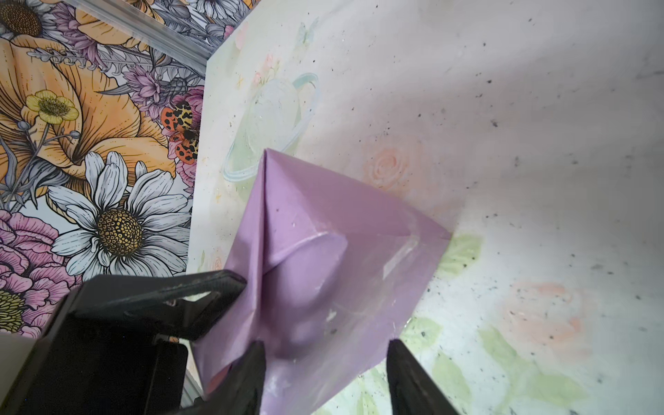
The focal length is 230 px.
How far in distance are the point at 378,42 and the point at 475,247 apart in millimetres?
213

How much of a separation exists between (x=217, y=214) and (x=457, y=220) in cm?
44.7

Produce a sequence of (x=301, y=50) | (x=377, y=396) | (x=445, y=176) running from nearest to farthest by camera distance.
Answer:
(x=445, y=176), (x=377, y=396), (x=301, y=50)

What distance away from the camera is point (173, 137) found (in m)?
0.611

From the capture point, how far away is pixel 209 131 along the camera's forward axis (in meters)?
0.551

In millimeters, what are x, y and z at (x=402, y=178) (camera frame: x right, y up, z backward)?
(71, 35, -213)

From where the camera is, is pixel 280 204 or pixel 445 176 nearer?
pixel 280 204

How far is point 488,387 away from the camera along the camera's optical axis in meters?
0.158

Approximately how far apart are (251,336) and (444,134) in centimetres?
19.4

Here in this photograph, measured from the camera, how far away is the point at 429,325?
18.7cm

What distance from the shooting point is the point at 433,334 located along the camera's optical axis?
7.25 inches

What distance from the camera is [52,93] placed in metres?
0.462

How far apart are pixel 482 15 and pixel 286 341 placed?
0.252 m

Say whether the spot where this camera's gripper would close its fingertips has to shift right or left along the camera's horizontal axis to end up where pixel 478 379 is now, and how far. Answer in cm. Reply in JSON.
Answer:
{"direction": "right", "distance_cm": 10.8}

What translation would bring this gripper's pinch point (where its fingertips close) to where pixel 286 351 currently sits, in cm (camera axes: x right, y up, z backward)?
(-1.6, -0.5, -1.1)

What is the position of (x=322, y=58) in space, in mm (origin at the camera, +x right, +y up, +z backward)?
(-4, 195, -301)

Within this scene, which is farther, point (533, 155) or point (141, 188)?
point (141, 188)

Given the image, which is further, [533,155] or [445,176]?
[445,176]

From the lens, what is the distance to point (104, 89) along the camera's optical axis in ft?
1.691

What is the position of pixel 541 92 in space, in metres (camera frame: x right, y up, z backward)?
(0.141, 0.078, -0.152)

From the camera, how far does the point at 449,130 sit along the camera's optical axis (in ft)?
0.618

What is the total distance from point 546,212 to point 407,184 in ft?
0.307

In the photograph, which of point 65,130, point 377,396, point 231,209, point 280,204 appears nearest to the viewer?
point 280,204

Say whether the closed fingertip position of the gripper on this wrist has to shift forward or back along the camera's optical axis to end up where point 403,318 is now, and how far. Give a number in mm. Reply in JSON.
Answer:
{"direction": "forward", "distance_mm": 89}

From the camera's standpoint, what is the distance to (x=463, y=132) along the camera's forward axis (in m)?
0.181

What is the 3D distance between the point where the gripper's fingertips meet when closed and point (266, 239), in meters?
0.052

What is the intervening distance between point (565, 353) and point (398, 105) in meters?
0.207
